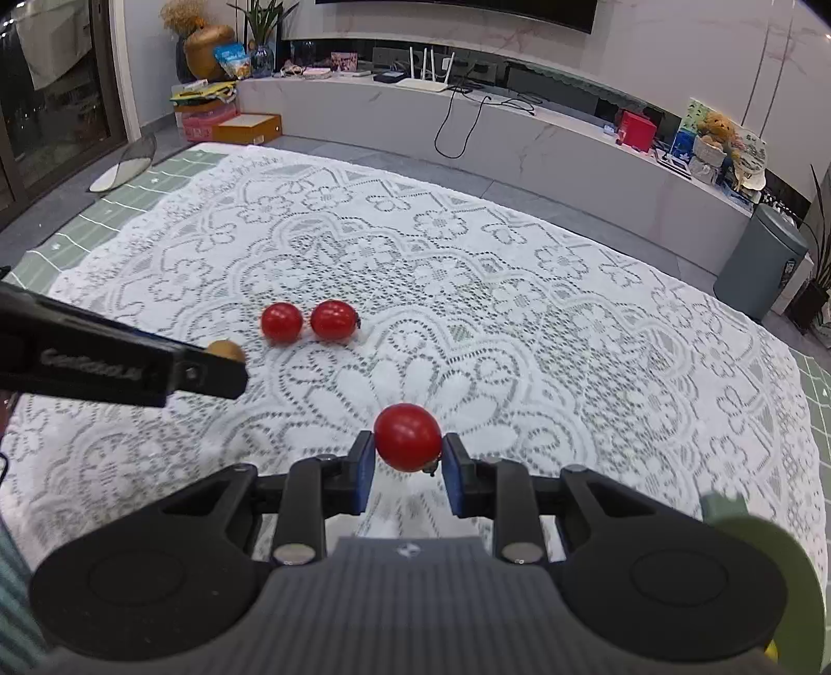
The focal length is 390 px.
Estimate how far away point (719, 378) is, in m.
0.297
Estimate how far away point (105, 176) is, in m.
1.000
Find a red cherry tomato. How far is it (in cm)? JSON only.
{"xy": [408, 434], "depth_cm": 14.5}
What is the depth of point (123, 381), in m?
0.086
